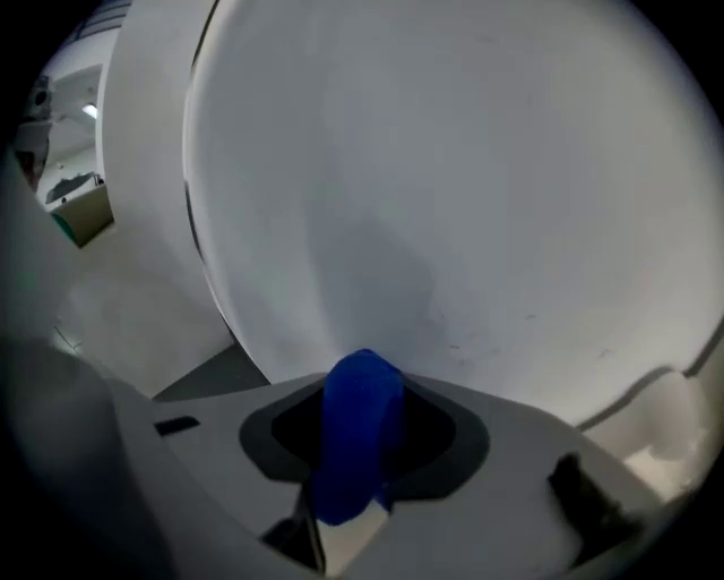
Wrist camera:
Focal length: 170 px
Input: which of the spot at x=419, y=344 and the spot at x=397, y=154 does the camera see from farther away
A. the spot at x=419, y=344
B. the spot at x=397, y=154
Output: A
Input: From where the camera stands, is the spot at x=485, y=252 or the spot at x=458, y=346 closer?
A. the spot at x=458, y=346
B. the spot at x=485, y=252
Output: B
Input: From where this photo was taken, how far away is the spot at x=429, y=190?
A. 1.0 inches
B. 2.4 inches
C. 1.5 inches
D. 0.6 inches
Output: B
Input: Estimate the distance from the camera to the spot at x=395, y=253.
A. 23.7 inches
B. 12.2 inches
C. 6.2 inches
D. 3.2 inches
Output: D
